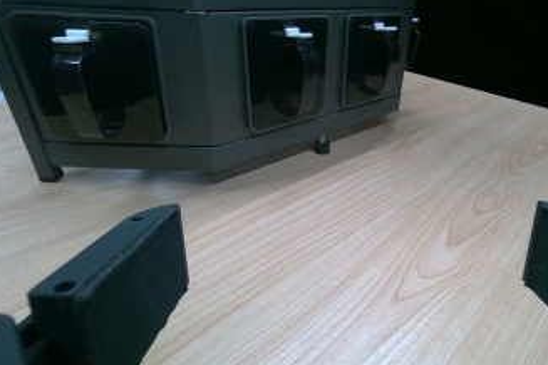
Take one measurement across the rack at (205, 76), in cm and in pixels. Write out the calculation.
Actual size ≈ 37.0 cm
Edges: (2, 87), (401, 87)
Size in the image = 401 - 2 = 399 px
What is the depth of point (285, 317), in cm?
19.5
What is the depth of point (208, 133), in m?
0.276
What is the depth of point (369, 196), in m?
0.316
